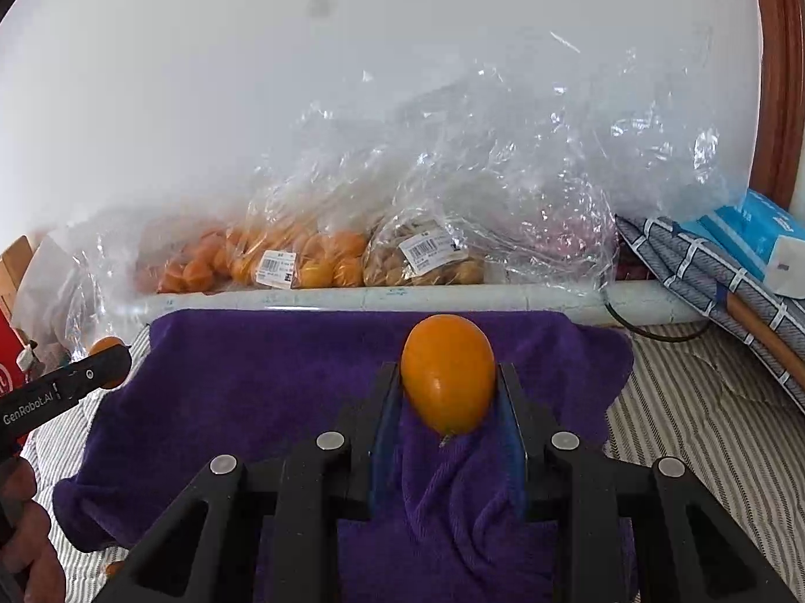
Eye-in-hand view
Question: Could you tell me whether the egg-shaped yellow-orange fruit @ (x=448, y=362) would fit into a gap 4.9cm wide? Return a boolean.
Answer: true

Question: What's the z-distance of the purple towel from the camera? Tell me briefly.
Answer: Close to 13.3cm.

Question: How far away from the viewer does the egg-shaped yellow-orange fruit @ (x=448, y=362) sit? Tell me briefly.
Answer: About 10.5cm.

